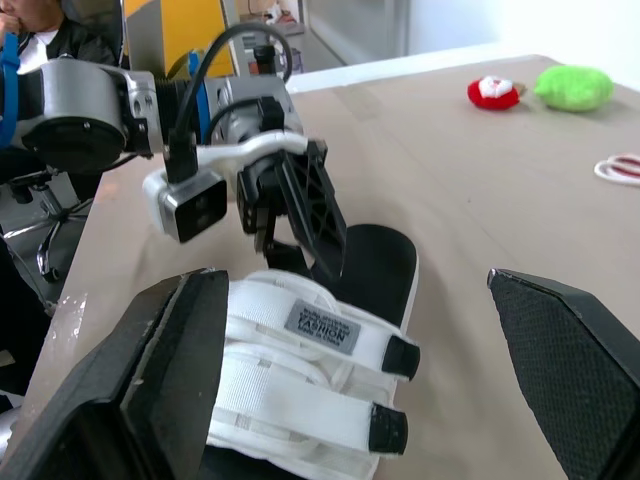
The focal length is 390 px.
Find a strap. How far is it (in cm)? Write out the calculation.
Location: (261, 392)
Edge pixels: (304, 435), (319, 386)
Span in pixels = √((319 − 304)² + (435 − 386)²) = 51 px
Physical span ≈ 2.3 cm
Depth = focal length × physical span / span in pixels = 390 × 2.3 / 51 = 17.6 cm
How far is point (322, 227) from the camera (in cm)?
23.1
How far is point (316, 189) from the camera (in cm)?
24.2
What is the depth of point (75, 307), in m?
0.342
